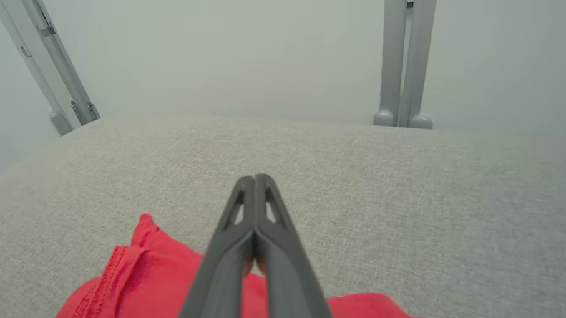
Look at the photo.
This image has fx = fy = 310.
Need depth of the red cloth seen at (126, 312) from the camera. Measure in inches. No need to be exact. ~6 inches
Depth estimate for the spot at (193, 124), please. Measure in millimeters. ~444 millimeters
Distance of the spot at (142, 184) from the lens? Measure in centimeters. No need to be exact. ~31 centimeters
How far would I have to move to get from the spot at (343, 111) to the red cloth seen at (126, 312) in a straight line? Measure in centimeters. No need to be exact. ~61 centimeters
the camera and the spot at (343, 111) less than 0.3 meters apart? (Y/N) N
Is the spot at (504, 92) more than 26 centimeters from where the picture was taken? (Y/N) Y
